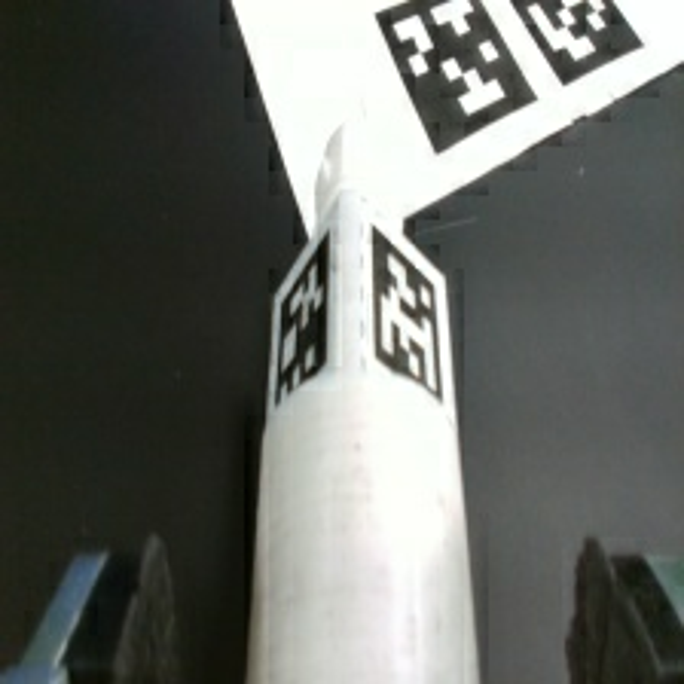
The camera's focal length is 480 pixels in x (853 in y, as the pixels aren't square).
* **the surface at (471, 206) vs the surface at (429, 279) farther:** surface at (471, 206)
* **true distance the surface at (178, 450) to the surface at (429, 279) (millimeters):** 68
* **less depth (the surface at (395, 462) vs the surface at (178, 450)):** surface at (395, 462)
* **range to the surface at (239, 102) (millimeters):** 170
